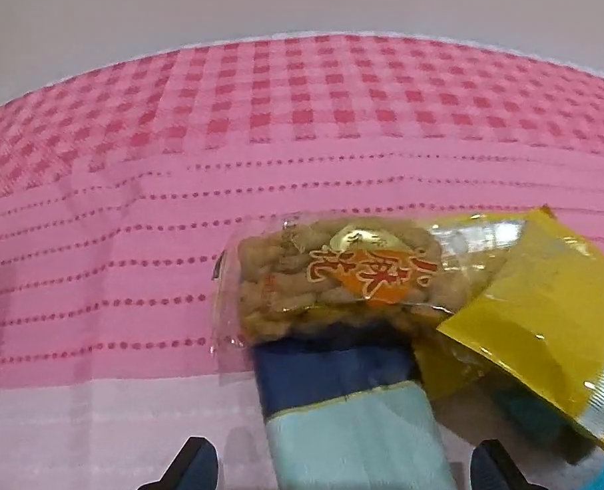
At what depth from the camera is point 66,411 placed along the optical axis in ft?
0.421

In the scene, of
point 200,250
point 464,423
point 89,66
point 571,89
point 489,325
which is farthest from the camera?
point 89,66

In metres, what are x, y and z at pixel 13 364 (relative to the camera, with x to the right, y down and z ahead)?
(-0.128, 0.043, 0.142)

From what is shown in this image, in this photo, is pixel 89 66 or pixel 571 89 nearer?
pixel 571 89

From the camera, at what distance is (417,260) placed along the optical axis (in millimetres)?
117

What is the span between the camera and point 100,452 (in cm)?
11.8

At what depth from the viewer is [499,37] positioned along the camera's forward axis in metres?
0.326

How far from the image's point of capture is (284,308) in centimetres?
11.4

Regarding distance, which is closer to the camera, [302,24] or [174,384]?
[174,384]

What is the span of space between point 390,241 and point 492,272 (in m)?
0.033

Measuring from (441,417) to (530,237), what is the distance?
7.0 centimetres

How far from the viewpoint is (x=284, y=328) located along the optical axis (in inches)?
4.63

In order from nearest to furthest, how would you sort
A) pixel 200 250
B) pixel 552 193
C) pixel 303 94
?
1. pixel 200 250
2. pixel 552 193
3. pixel 303 94

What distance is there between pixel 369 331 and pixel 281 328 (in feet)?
0.087

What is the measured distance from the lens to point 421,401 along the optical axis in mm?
112

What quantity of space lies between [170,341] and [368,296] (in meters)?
0.079

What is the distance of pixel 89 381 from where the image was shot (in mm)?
136

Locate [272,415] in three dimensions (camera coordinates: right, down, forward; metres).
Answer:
(-0.009, 0.050, 0.113)

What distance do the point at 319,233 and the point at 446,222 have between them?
0.048 m

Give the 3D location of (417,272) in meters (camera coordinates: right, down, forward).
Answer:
(0.033, 0.007, 0.114)

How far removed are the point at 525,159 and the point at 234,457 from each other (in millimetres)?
215

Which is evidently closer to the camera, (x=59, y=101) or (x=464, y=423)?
(x=464, y=423)

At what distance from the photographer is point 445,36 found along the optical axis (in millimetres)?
330
